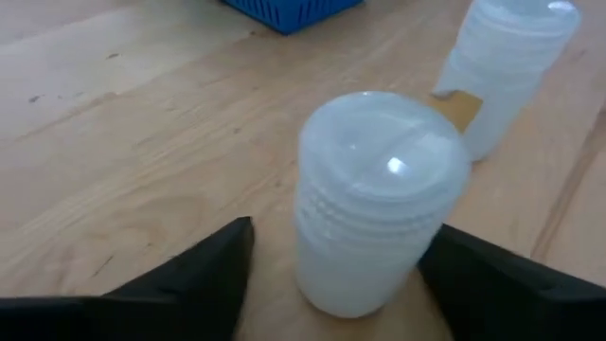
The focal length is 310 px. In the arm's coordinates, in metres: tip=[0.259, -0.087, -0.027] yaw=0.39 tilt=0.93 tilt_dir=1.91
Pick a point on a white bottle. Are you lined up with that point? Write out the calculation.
White bottle: at (379, 204)
Going straight down, the gripper lands at: (333, 227)
Offset right in the picture ≈ 0.000 m
Offset up in the picture ≈ -0.017 m, after correcting for the viewing angle (in raw pixels, the point is above the landing spot)
Picture right, in the arm's axes = (cos(yaw), sin(yaw)) = (cos(0.39), sin(0.39)) = (0.925, 0.380)
Picture up, in the arm's axes = (-sin(yaw), cos(yaw)) = (-0.380, 0.925)
Move = offset right * picture right + offset up * picture up = 0.000 * (0.925, 0.380) + (-0.017) * (-0.380, 0.925) = (0.006, -0.016) m
Goal = tip + move = (0.259, -0.087) + (0.006, -0.016) = (0.265, -0.103) m
Distance to move = sqrt(0.006^2 + (-0.016)^2) = 0.017 m
Lined up (within 0.02 m)? 0.017 < 0.02, so yes
